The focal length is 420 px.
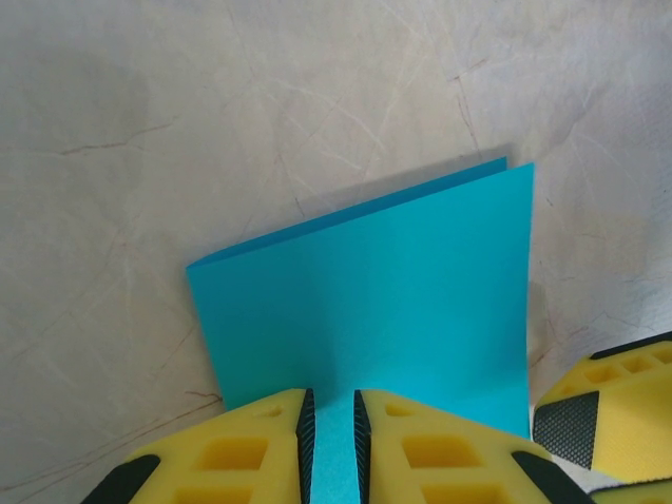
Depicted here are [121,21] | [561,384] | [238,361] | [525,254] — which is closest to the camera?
[121,21]

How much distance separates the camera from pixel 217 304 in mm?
79

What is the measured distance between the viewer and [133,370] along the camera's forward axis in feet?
0.245

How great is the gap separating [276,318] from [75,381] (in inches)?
1.46

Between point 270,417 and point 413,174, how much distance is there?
63 mm

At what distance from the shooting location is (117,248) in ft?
0.225

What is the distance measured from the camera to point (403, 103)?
0.094 m

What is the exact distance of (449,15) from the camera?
0.096 m

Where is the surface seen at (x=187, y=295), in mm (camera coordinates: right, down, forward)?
(-28, 8, 77)

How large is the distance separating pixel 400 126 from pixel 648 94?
12.4 centimetres

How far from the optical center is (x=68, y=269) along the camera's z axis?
6.5cm

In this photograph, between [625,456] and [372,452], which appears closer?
[372,452]

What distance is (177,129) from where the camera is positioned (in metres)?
0.070

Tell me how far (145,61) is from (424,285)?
7.7 cm

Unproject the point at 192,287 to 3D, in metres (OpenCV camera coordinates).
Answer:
(-0.027, 0.007, 0.076)

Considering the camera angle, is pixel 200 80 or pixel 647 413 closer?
pixel 200 80

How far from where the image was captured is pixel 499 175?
0.114 meters

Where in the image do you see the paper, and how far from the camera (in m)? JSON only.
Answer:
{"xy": [389, 295], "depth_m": 0.100}
